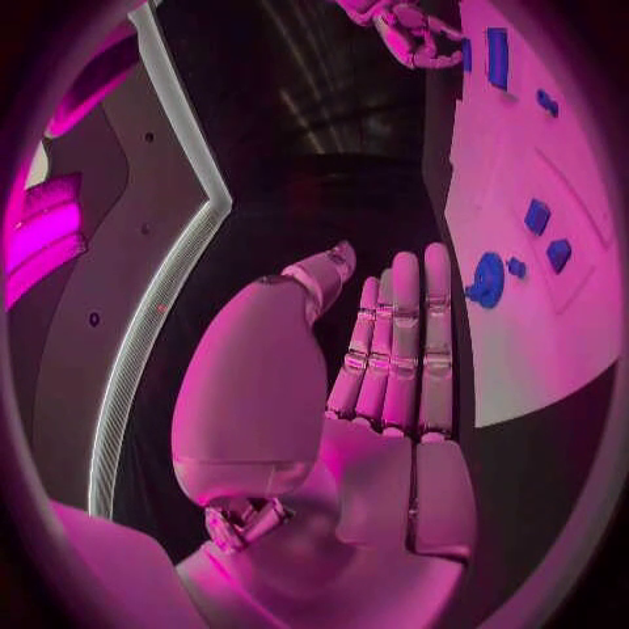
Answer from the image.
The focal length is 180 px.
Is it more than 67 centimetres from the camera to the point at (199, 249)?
Yes

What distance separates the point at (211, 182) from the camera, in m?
Roughly 1.270 metres

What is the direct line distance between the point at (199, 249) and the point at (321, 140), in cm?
Roughly 107.6 centimetres

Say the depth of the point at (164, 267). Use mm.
Roughly 952 millimetres

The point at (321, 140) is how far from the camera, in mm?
Roughly 892 millimetres

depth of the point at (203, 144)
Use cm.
Roughly 117.0 centimetres

